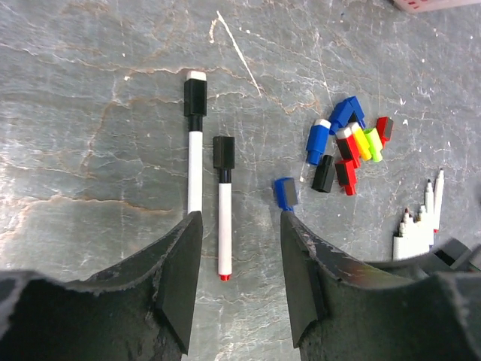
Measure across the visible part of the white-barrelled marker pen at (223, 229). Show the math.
Real size: about 10.4 cm
Edge pixels: (223, 136), (223, 280)
Size in the image = 280 - 136 = 144 px
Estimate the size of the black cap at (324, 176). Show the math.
Real size: about 3.4 cm
Edge pixels: (320, 191), (330, 155)
Size in the image = sqrt((330 - 320)^2 + (191 - 155)^2) = 37 px
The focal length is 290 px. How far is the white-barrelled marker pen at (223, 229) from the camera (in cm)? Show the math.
Distance from the camera = focal length * real size / size in the image = 290 * 10.4 / 144 = 20.9 cm
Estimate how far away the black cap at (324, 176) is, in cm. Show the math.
Distance from the camera = focal length * real size / size in the image = 290 * 3.4 / 37 = 26.6 cm
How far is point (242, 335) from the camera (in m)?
0.229
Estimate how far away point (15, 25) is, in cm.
15.3
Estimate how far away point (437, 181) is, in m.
0.381
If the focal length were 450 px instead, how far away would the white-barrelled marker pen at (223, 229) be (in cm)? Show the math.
Distance from the camera = focal length * real size / size in the image = 450 * 10.4 / 144 = 32.5 cm
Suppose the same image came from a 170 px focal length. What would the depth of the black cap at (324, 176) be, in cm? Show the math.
Distance from the camera = focal length * real size / size in the image = 170 * 3.4 / 37 = 15.6 cm
